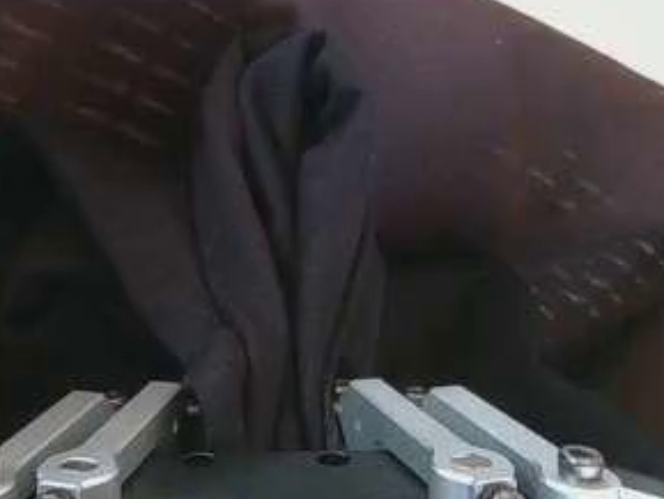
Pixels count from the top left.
Q1. need distance the black cloth seen at (288, 180) to point (417, 210)
I need it in inches.
A1. 4.3

Q2. what is the distance from camera to point (65, 56) minus the distance to point (210, 346)
I need it in inches.
A2. 1.4

Q3. the depth at the black cloth seen at (288, 180)? I need it in inches.
A3. 7.8

Q4. Which one is deeper in the image, point (336, 488) or point (479, 65)?
A4. point (479, 65)

Q5. I'd like to know the distance between point (210, 346) and point (65, 56). I need it in inches.
A5. 3.4

Q6. camera to point (543, 93) longer than camera to point (623, 375)?
A6. No

Q7. Find the distance between point (417, 210) and the camera. I need it in inches.
A7. 11.8

